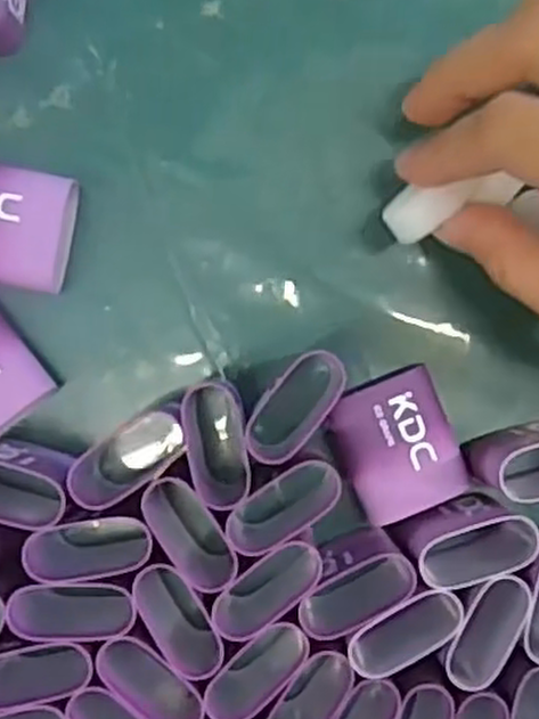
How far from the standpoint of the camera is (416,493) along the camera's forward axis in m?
0.260

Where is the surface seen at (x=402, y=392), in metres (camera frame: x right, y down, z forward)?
(0.041, 0.010, 0.260)

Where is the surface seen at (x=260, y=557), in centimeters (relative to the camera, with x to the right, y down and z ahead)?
(-0.2, 5.5, 23.5)

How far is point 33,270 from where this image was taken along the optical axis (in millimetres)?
259

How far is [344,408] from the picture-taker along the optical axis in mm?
260

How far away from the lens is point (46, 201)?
259 millimetres

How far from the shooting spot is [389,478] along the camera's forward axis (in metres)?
0.260

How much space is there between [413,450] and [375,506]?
21 millimetres

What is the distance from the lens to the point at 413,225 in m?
0.250

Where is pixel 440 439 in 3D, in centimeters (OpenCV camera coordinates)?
(5.3, 2.5, 26.2)

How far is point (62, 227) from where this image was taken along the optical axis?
0.855ft

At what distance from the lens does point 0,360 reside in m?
0.260

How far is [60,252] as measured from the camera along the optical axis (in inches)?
10.37
